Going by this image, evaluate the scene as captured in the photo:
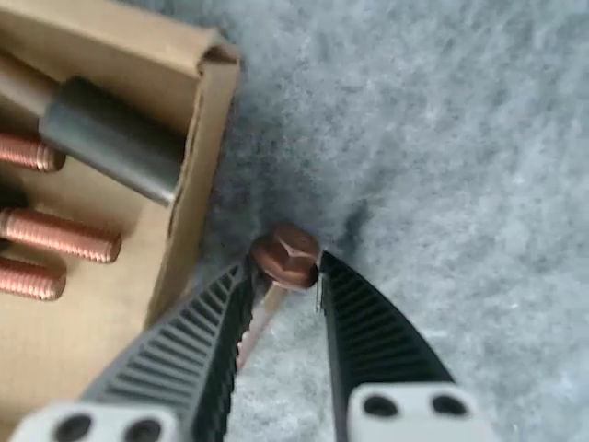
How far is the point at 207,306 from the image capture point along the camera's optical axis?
102mm

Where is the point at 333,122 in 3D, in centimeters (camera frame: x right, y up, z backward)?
(1.0, 2.6, -10.7)

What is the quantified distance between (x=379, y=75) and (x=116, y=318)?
0.11 m

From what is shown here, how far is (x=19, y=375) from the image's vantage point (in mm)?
144

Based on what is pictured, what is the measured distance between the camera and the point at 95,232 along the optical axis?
0.12m

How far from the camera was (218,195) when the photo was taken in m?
0.12

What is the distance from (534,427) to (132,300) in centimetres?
13.6

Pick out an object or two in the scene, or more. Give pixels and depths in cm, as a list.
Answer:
- copper bolt (286, 257): 10.9 cm

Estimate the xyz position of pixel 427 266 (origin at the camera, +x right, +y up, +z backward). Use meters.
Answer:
(0.039, -0.013, -0.119)

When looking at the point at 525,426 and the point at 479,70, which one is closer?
the point at 479,70

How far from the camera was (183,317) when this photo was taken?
0.323ft

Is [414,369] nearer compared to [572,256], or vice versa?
[414,369]

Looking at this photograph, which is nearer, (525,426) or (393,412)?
(393,412)

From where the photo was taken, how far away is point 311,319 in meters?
0.13

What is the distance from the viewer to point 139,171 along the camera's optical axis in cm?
9.8

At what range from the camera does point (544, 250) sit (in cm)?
11.5

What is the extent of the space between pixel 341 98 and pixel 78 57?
0.218 ft

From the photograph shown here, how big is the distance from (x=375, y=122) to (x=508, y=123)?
0.108ft
